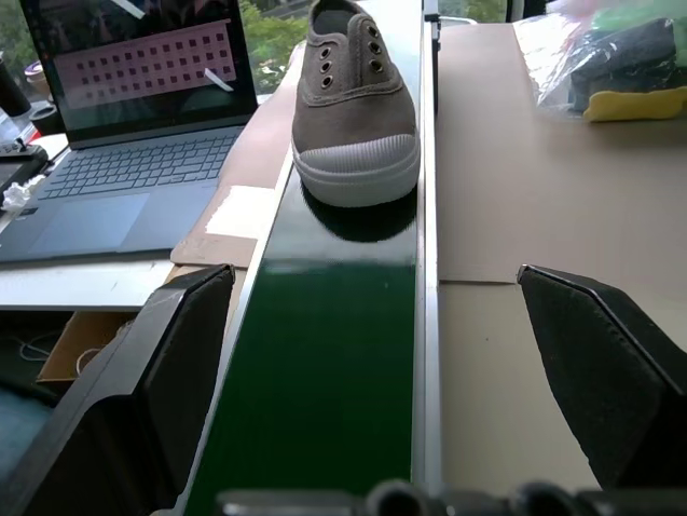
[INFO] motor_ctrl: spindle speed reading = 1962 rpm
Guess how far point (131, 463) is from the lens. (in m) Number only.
0.064
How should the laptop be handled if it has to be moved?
Close the screen gently and lift it from the base with a firm, even hold.
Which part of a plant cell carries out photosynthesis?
The chloroplast
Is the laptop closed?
No, the laptop is open.
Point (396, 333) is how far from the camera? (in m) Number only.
0.171
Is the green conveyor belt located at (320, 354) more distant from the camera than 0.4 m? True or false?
false
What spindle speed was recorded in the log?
The log recorded a spindle speed of 1962 rpm.
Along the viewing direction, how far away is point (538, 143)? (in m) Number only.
0.346
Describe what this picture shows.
A grey-brown shoe with a pale rubber toe sits on a green conveyor belt between two black gripper fingers, with an open laptop on the left and a plastic bag on the right.
